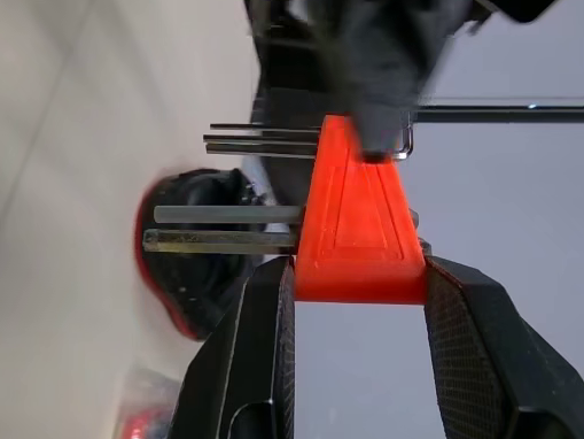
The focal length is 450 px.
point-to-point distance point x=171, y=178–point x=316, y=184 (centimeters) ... 30.1
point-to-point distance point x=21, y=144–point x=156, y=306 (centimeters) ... 18.1
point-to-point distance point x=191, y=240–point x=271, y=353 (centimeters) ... 5.7
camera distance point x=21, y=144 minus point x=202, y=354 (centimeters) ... 16.4
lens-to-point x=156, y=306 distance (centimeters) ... 37.3
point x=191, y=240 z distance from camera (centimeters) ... 11.5
